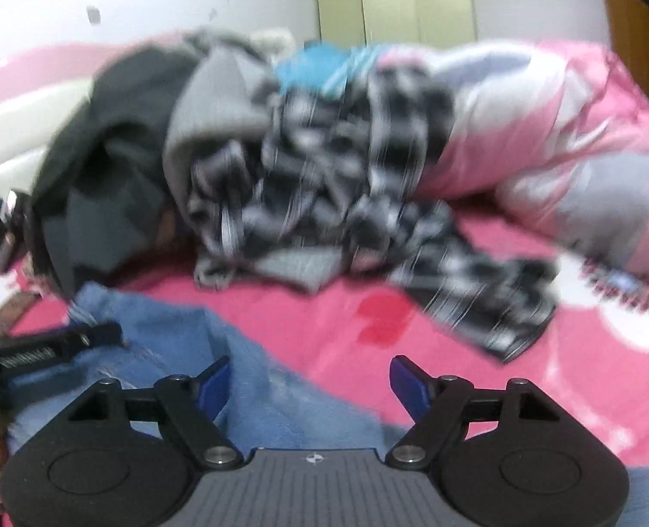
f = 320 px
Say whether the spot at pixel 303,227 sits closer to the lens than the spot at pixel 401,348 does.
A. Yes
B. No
B
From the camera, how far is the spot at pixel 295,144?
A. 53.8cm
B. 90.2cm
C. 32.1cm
C
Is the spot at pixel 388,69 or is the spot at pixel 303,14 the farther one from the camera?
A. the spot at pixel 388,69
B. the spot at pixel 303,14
B
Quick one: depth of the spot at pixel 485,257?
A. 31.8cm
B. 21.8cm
A
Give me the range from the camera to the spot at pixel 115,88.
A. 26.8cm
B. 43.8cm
A
